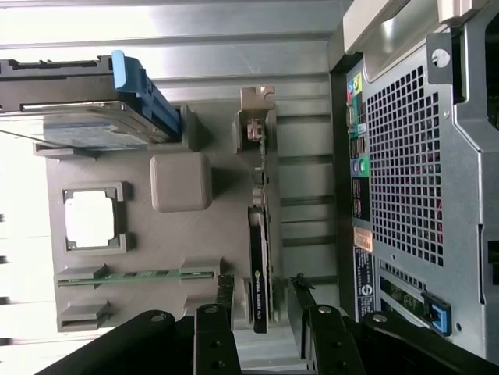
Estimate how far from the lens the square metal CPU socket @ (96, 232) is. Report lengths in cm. About 27.2 cm.
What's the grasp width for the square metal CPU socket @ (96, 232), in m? About 0.048 m.
